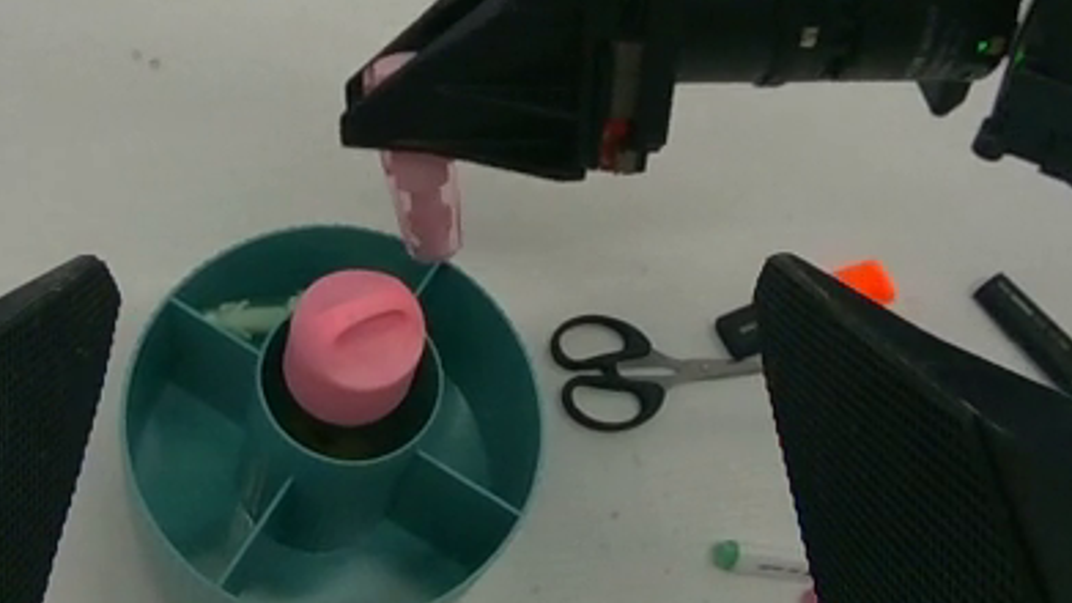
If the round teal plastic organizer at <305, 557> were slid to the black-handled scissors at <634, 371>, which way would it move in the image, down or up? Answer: up
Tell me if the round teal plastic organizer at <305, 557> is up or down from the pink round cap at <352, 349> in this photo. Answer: down
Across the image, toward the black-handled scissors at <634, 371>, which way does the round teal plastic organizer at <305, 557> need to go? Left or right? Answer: right
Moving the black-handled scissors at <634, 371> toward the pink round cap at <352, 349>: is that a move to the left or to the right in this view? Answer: left
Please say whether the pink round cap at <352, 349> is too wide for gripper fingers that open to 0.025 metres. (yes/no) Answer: Yes
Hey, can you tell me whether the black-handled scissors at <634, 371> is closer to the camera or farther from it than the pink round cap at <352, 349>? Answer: farther
